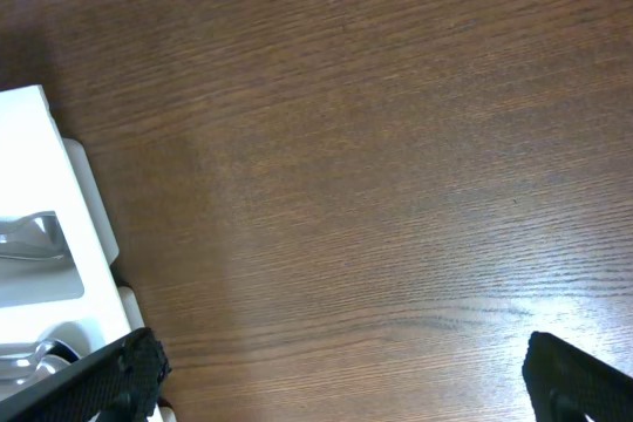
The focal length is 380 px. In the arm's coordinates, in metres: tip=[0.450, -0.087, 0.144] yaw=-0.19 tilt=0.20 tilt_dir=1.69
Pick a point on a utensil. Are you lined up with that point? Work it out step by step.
Utensil: at (28, 238)
Spot straight below the gripper: (357, 208)
Gap right in the picture ≈ -0.224 m
Gap up in the picture ≈ -0.026 m
Picture right, in the arm's axes = (cos(yaw), sin(yaw)) = (cos(-0.19), sin(-0.19)) = (0.982, -0.189)
Picture up, in the arm's axes = (-sin(yaw), cos(yaw)) = (0.189, 0.982)
Move = gap right × picture right + gap up × picture up = -0.224 × (0.982, -0.189) + (-0.026) × (0.189, 0.982) = (-0.225, 0.017) m
Goal = tip + move = (0.450, -0.087) + (-0.225, 0.017) = (0.225, -0.070) m
Distance to move = √((-0.225)² + 0.017²) = 0.226 m
Lined up (within 0.02 m)? 0.226 ≥ 0.02, so no
